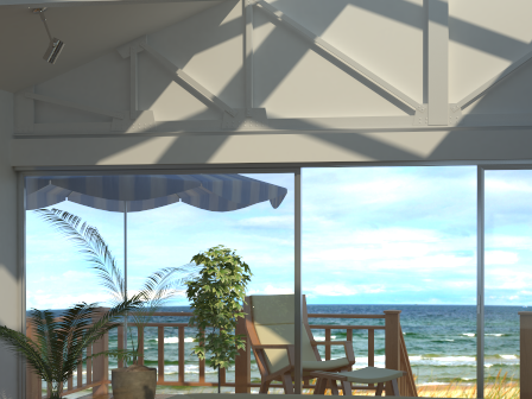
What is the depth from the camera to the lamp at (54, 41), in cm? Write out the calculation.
Opposite edges: (40, 7), (54, 62)
Physical span parallel to the image plane ~ 35.9 cm
Apparent span = sqrt((54 - 40)**2 + (62 - 7)**2) = 57 px
Focal length ~ 1050 px
Distance from the camera = focal length * physical span / apparent span = 1050 * 35.9 / 57 = 661.3 cm
